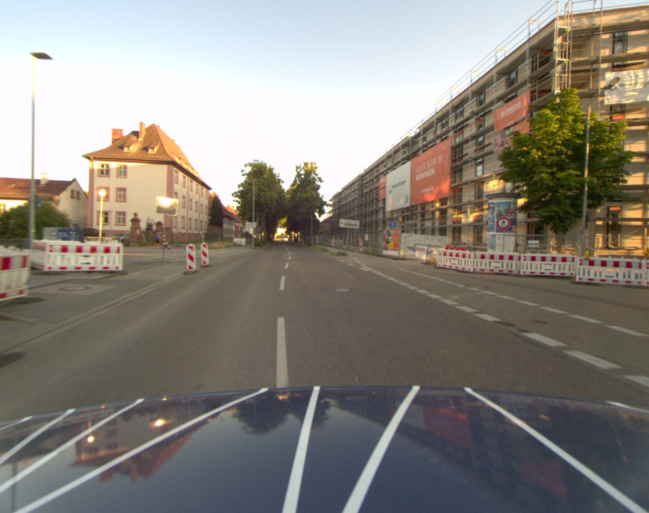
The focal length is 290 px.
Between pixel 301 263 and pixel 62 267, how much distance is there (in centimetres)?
1120

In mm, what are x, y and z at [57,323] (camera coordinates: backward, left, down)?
(-5575, 5101, 1270)

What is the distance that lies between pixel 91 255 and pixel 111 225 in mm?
36251

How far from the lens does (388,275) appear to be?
13.6 metres

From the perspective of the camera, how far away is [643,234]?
1911 cm

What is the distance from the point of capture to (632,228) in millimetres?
19200

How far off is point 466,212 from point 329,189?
110 feet

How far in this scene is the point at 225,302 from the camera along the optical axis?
296 inches

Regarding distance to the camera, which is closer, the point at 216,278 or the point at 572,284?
the point at 216,278

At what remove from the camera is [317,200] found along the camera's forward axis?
59967 millimetres

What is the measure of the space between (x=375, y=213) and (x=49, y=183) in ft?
170

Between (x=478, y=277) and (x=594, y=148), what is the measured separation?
839 centimetres

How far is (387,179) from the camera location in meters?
46.9

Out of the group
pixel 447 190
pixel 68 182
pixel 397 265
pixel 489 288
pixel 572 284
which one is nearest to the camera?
pixel 489 288

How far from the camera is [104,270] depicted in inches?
414

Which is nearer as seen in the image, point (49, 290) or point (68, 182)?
point (49, 290)

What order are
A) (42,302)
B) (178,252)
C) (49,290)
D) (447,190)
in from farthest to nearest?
(447,190), (178,252), (49,290), (42,302)

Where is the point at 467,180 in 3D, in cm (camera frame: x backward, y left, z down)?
(-2700, -1312, -698)

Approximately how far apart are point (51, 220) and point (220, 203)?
6583 centimetres

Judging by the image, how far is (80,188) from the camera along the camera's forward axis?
42326mm

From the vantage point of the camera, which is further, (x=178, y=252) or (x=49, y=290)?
(x=178, y=252)

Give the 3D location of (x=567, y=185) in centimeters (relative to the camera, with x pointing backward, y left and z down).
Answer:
(-1361, -1114, -328)

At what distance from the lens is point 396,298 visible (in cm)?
825
